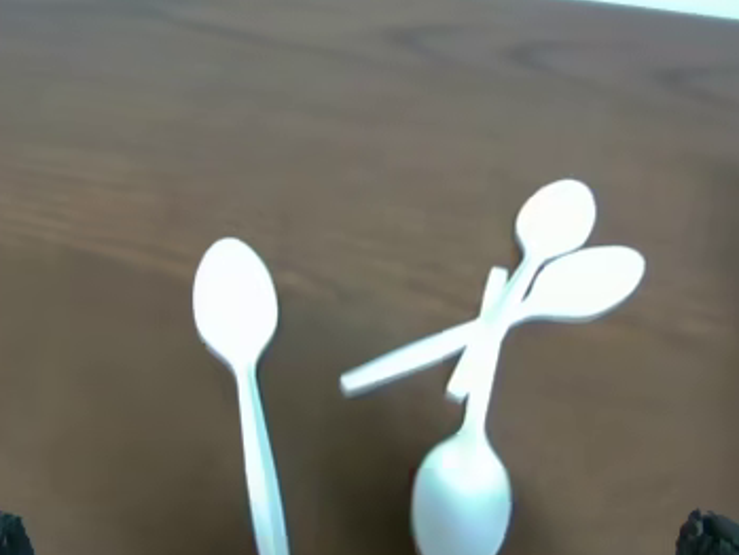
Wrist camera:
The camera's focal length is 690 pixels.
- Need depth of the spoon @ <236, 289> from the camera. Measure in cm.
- about 32.0 cm
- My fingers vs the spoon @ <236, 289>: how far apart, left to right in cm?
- left by 5.0 cm
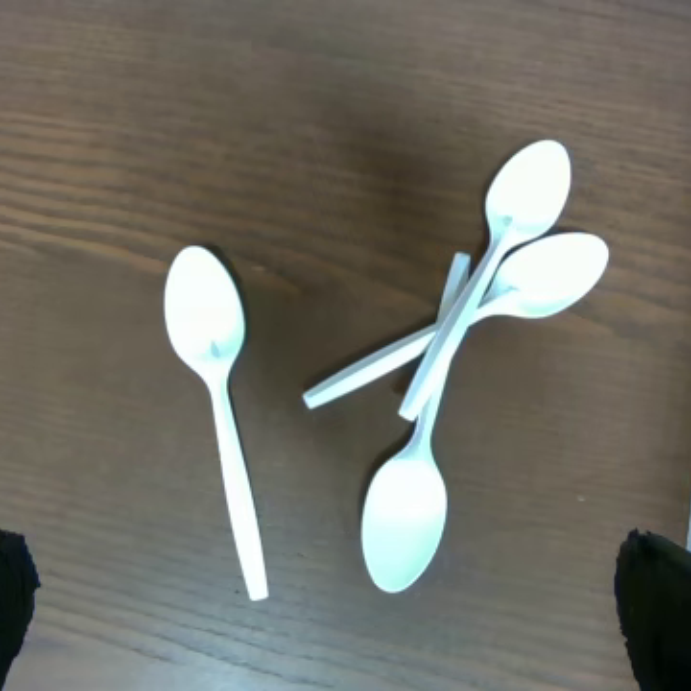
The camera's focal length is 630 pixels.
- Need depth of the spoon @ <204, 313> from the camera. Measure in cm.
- about 30.3 cm
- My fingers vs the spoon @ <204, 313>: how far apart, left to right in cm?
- left by 5.4 cm
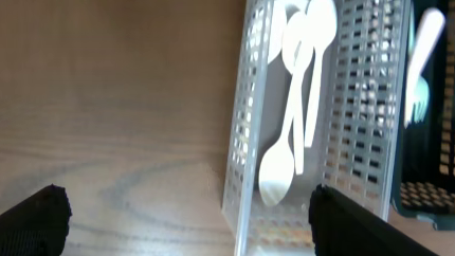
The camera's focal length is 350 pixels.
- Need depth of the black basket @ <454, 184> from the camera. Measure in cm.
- about 35.7 cm
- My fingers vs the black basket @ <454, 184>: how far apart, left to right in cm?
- right by 28.3 cm
